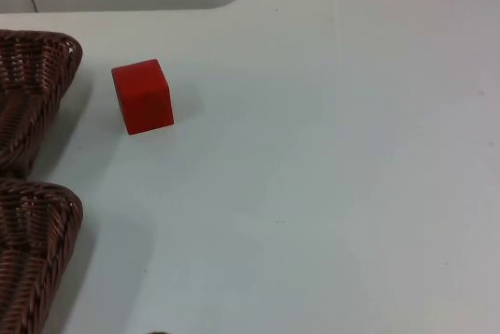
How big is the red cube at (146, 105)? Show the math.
Physical size ≈ 6.8 cm
Edge pixels: (136, 63), (152, 129)
Size in pixels = √((152 − 136)² + (129 − 63)²) = 68 px
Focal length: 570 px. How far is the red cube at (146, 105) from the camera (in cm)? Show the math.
Distance from the camera = focal length × physical size ÷ size in pixels = 570 × 6.8 ÷ 68 = 57.0 cm
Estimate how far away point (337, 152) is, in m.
0.543
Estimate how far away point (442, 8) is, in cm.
68.4
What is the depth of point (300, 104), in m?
0.593
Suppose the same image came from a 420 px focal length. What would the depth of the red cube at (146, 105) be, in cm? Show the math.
Distance from the camera = focal length × physical size ÷ size in pixels = 420 × 6.8 ÷ 68 = 42.0 cm
